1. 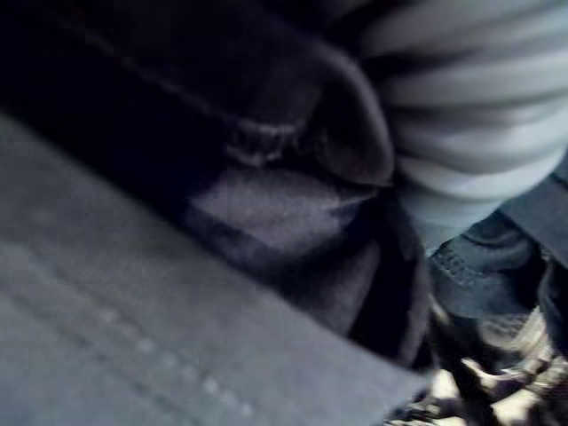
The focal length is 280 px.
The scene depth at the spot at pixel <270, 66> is 61 millimetres.
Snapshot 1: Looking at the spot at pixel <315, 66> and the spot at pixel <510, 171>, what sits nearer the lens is the spot at pixel <315, 66>.
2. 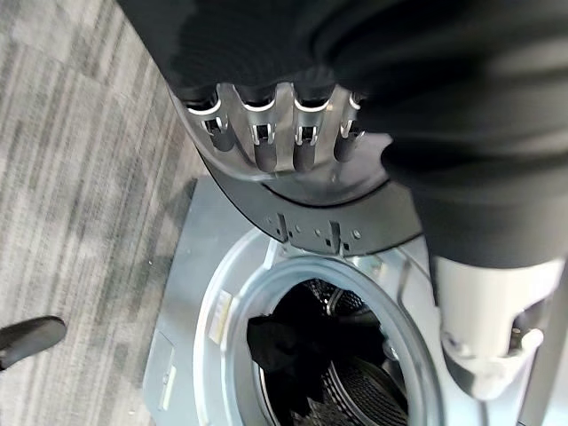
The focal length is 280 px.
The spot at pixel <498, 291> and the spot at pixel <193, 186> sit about 674 millimetres from each other.
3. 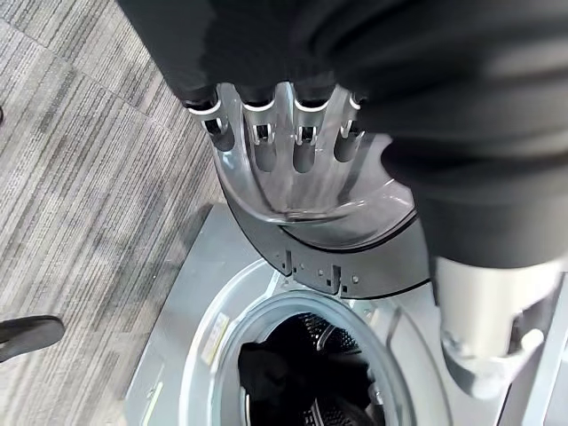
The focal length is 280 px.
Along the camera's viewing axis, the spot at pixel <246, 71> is 74 millimetres out.
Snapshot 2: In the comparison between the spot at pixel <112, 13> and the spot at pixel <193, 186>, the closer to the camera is the spot at pixel <112, 13>.
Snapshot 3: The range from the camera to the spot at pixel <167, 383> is 557 millimetres.
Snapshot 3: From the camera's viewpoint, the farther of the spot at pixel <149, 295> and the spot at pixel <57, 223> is the spot at pixel <149, 295>.
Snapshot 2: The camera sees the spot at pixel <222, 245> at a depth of 537 millimetres.
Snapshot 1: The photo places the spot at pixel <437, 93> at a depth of 67 millimetres.
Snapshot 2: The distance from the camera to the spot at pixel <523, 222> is 56 millimetres.
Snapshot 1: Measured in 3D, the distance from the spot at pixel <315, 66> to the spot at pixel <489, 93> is 40 millimetres.
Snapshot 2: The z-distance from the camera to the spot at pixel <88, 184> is 526 millimetres.
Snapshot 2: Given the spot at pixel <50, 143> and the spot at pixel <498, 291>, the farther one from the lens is the spot at pixel <50, 143>.
